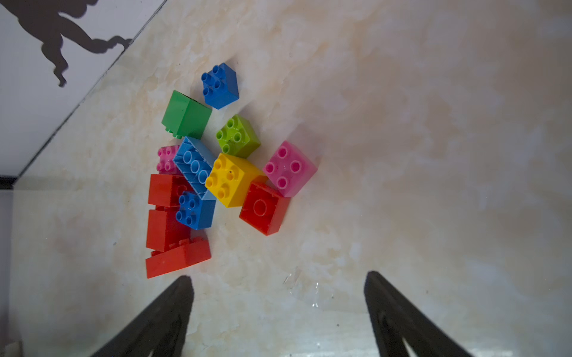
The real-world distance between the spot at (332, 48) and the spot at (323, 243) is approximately 6.1 inches.
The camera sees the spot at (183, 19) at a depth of 11.1 inches.
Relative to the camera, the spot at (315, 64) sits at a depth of 7.2 inches.
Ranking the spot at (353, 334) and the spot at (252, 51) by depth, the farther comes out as the spot at (252, 51).
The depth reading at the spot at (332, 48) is 6.9 inches.
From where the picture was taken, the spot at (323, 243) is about 6.4 inches away.
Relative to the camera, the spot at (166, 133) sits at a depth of 10.8 inches.
